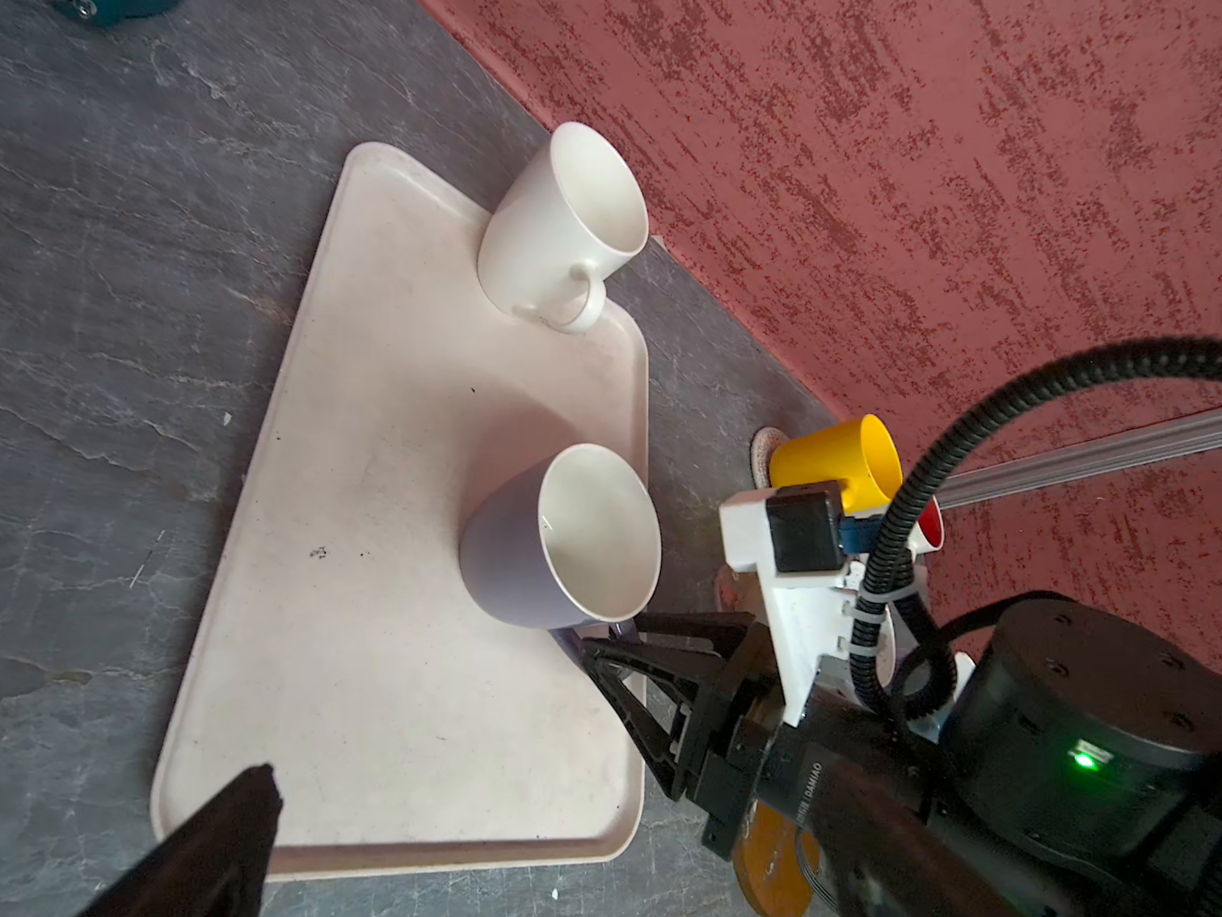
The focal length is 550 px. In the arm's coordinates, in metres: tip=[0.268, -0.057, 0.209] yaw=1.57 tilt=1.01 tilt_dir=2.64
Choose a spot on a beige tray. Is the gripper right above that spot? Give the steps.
Beige tray: at (364, 713)
Spot straight below the gripper: (262, 746)
Gap right in the picture ~ 0.044 m
Gap up in the picture ~ 0.013 m
Picture right, in the arm's axes = (cos(yaw), sin(yaw)) = (cos(1.57), sin(1.57)) = (0.001, 1.000)
Picture up, in the arm's axes = (-sin(yaw), cos(yaw)) = (-1.000, 0.001)
Move = gap right * picture right + gap up * picture up = 0.044 * (0.001, 1.000) + 0.013 * (-1.000, 0.001) = (-0.013, 0.044) m
Target = tip + move = (0.268, -0.057) + (-0.013, 0.044) = (0.255, -0.013) m
Length of the move = sqrt((-0.013)**2 + 0.044**2) = 0.046 m
Lined up (within 0.02 m)? 0.046 >= 0.02, so no
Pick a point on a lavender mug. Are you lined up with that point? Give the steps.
Lavender mug: at (505, 564)
Spot straight below the gripper: (262, 746)
Gap right in the picture ~ 0.096 m
Gap up in the picture ~ 0.082 m
Picture right, in the arm's axes = (cos(yaw), sin(yaw)) = (cos(1.57), sin(1.57)) = (0.001, 1.000)
Picture up, in the arm's axes = (-sin(yaw), cos(yaw)) = (-1.000, 0.001)
Move = gap right * picture right + gap up * picture up = 0.096 * (0.001, 1.000) + 0.082 * (-1.000, 0.001) = (-0.082, 0.096) m
Target = tip + move = (0.268, -0.057) + (-0.082, 0.096) = (0.186, 0.039) m
Length of the move = sqrt((-0.082)**2 + 0.096**2) = 0.126 m
Lined up (within 0.02 m)? 0.126 >= 0.02, so no
